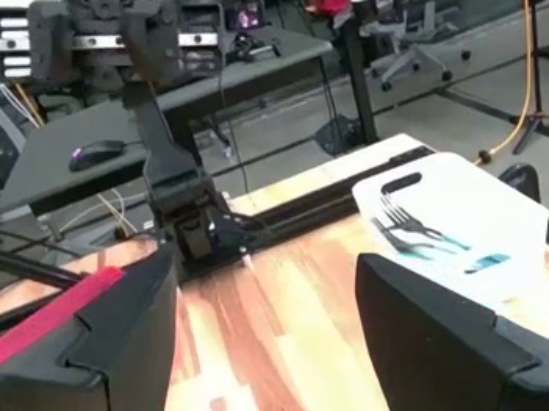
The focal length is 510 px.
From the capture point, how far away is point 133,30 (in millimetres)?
332

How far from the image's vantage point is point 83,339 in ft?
0.213

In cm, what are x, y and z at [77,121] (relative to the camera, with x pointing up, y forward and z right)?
(24.5, 141.2, -57.2)

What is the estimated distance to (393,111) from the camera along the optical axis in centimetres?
331.4

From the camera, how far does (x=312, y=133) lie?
3.317 metres

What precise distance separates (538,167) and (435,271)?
6.860ft

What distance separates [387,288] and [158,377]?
42mm

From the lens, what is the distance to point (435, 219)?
63.9cm

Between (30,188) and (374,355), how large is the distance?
3.628 feet

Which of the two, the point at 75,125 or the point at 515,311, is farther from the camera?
the point at 75,125

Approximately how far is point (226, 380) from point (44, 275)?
29.3 centimetres

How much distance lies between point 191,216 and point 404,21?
3292mm

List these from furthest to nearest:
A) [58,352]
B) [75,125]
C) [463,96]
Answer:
1. [463,96]
2. [75,125]
3. [58,352]

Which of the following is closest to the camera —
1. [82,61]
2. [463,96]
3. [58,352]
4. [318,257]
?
[58,352]

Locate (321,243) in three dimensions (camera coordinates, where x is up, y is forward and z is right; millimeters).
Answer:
(-51, 707, 62)

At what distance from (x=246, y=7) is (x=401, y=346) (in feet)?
4.593

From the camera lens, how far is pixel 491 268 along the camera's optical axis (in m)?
0.498

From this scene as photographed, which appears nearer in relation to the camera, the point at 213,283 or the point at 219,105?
the point at 213,283

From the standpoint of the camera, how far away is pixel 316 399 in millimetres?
490

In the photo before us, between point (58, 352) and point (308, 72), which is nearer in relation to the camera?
point (58, 352)

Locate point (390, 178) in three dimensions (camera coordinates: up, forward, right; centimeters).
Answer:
(3.4, 65.4, 14.4)

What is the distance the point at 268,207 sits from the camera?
0.830 metres

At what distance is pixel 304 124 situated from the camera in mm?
3487
